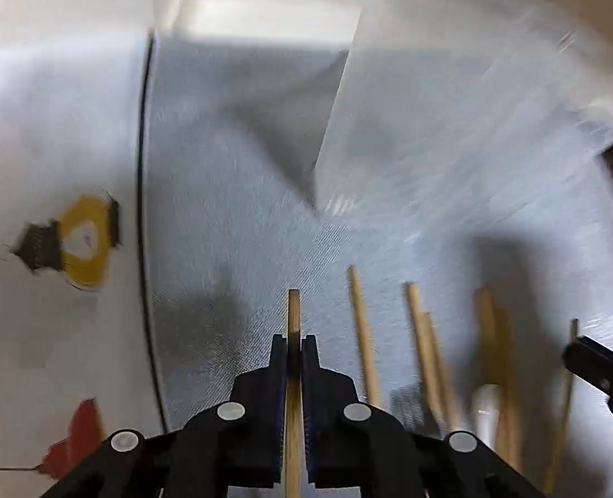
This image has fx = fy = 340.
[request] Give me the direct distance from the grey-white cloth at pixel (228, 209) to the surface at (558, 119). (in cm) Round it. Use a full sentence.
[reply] Taking depth into account, the grey-white cloth at pixel (228, 209) and the surface at (558, 119) are 31 cm apart.
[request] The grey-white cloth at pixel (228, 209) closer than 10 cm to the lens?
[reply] No.
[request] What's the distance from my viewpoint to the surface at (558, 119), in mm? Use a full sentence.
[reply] The camera is separated from the surface at (558, 119) by 245 mm.
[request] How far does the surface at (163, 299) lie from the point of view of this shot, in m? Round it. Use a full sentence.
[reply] The z-distance from the camera to the surface at (163, 299) is 0.17 m.
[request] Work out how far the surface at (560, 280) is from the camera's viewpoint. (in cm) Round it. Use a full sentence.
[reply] Seen from the camera, the surface at (560, 280) lies at a depth of 21 cm.
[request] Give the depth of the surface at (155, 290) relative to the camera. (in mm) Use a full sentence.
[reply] The distance between the lens and the surface at (155, 290) is 170 mm.
